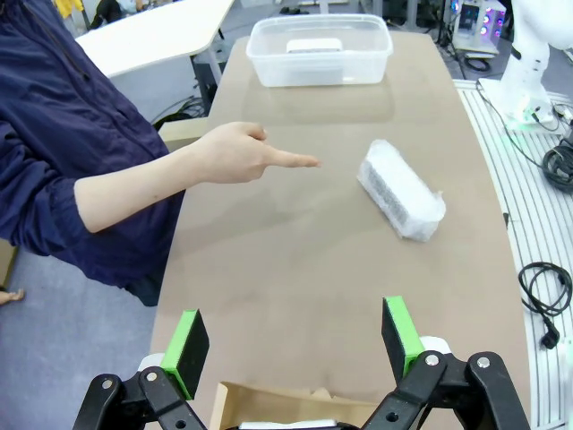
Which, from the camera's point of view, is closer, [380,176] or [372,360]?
[372,360]

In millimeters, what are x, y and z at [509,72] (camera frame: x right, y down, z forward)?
(631, -423, 710)

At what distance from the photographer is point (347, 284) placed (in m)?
0.484

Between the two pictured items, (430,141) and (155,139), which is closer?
(430,141)

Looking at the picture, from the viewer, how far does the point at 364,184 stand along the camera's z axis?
557mm

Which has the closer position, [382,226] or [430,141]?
[382,226]

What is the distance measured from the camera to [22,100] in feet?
1.152

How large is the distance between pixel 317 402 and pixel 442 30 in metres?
2.648

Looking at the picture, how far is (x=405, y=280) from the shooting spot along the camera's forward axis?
47.4cm

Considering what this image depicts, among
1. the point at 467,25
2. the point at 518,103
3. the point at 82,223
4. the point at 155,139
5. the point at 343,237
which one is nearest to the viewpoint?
the point at 82,223

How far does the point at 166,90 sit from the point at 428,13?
2.285 metres

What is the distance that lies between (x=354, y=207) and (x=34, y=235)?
519 millimetres

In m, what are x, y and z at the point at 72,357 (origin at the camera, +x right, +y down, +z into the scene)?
(-1.176, 0.745, 1.374)

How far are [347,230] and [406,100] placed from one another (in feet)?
1.194

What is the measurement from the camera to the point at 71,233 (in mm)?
391

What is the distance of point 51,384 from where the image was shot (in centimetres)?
129.4

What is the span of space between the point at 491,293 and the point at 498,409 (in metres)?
0.462

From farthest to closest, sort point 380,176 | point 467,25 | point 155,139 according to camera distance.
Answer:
point 467,25 > point 155,139 > point 380,176

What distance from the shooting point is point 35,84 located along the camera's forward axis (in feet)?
1.202

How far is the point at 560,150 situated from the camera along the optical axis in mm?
681

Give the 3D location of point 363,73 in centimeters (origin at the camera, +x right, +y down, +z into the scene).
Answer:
(16.9, -33.4, 67.5)

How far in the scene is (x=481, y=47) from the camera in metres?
2.050

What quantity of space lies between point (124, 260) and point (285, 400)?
1.426 ft
